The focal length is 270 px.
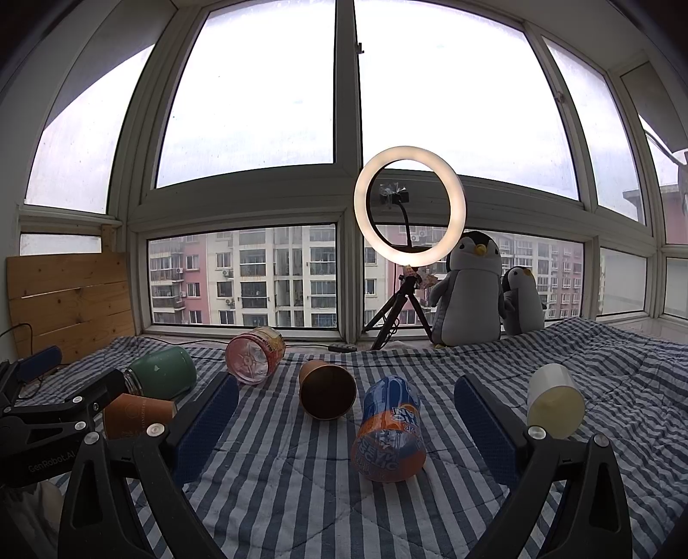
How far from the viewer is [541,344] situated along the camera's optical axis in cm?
48.1

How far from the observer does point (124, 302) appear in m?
0.610

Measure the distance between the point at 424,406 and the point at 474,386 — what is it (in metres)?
0.272

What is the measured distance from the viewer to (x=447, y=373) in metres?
0.429

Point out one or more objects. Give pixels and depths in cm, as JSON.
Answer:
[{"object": "tripod", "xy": [406, 286], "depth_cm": 57.7}, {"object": "blue-orange cup", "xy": [390, 431], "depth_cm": 19.6}, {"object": "cream cup", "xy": [554, 400], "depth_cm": 20.3}]

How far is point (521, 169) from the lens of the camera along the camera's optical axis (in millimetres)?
648

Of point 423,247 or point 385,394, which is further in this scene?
point 423,247

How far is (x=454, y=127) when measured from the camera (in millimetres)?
630

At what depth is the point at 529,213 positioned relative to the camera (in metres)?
0.614

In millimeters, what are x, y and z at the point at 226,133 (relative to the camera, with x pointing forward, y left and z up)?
(613, 348, 486)

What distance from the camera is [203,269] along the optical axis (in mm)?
705

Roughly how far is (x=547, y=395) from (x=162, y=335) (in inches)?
35.66

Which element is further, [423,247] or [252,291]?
[252,291]

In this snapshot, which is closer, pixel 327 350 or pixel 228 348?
pixel 228 348

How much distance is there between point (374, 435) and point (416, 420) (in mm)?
52

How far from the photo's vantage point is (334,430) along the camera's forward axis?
0.289 metres

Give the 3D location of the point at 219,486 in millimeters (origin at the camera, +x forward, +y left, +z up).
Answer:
(176, 115, -171)

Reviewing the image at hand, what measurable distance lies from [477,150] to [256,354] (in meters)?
0.803
